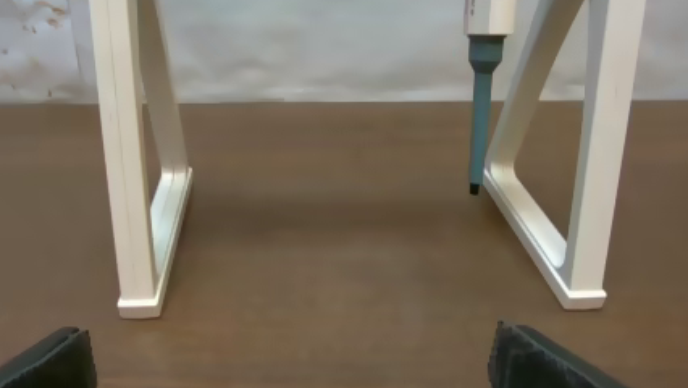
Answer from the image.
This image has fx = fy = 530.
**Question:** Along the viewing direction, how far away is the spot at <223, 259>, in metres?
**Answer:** 0.388 metres

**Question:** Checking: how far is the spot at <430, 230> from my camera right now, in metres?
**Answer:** 0.431 metres

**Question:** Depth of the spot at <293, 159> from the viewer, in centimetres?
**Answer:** 52.0 centimetres

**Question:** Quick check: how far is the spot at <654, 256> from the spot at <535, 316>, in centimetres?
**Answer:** 12.7 centimetres

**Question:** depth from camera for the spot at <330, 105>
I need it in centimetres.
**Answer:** 62.9 centimetres

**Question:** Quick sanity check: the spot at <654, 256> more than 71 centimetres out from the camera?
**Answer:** no

